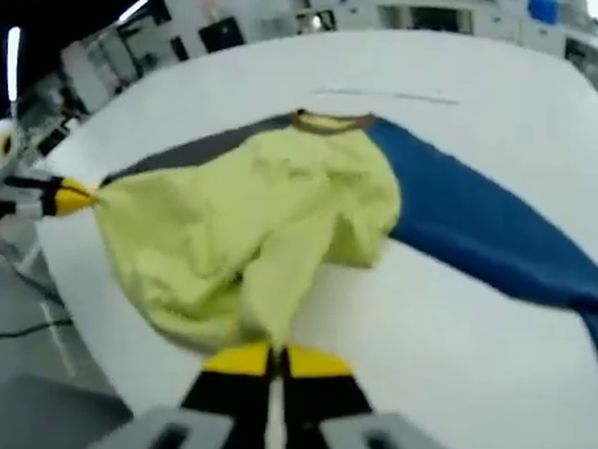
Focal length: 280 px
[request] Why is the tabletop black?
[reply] It isn't black; the tabletop is white.
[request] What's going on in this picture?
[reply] Yellow-tipped robot grippers are handling a long-sleeved shirt with a yellow-green body, one dark sleeve and one blue sleeve, on a white table.
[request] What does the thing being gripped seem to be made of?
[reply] Soft fabric.
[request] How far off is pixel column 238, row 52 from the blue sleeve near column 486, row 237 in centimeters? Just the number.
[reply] 124.3
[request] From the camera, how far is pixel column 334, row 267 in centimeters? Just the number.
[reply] 24.4
